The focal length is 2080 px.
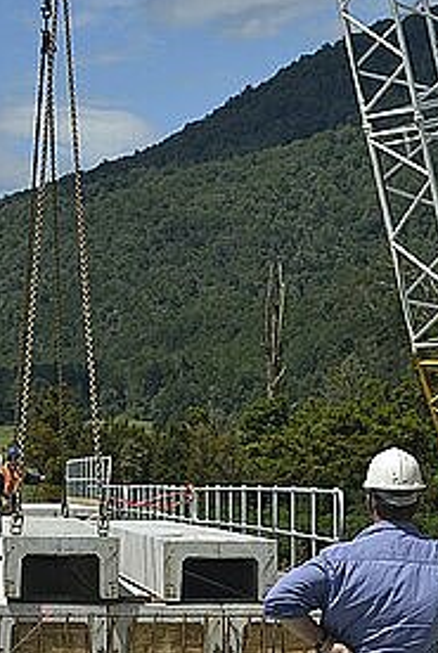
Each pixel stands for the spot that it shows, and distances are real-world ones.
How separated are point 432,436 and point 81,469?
21040mm

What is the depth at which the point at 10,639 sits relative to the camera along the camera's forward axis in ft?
60.9

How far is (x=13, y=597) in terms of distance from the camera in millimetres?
21007

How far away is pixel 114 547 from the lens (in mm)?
21480

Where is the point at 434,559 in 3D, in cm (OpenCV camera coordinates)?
(86, 93, 823)

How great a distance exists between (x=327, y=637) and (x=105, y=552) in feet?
43.5

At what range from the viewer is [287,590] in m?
8.08

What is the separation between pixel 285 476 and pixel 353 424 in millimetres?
2992

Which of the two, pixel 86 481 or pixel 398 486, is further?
pixel 86 481

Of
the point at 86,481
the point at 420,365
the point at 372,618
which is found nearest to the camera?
the point at 372,618

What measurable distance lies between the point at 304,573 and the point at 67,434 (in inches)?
2712

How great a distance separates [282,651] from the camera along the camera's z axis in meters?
18.9

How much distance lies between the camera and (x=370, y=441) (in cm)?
7094

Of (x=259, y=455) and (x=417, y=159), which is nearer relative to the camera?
(x=417, y=159)

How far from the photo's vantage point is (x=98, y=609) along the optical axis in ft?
62.2

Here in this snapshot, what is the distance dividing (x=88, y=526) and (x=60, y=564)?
7.17 meters

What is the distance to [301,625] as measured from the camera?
8.19 m

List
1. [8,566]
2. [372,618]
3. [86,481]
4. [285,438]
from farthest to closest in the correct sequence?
[285,438]
[86,481]
[8,566]
[372,618]

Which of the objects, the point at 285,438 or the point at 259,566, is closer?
the point at 259,566

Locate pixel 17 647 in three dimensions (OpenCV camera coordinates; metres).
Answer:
(-1.80, 2.87, 18.51)

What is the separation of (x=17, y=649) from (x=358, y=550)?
1074 centimetres

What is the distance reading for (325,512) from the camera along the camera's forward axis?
64727 millimetres

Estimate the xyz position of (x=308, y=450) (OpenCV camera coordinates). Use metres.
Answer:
(3.14, 4.34, 72.49)
